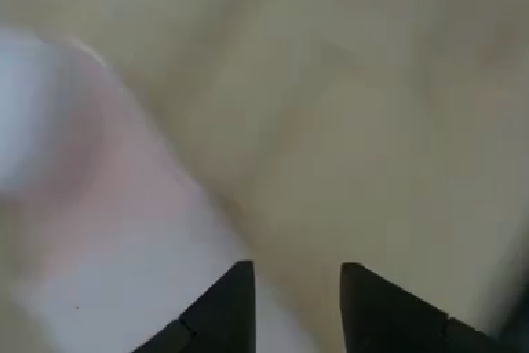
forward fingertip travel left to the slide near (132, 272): 0.12 metres.
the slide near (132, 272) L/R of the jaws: Left.
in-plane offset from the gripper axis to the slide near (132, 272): 0.08 metres to the left, 0.06 metres down.
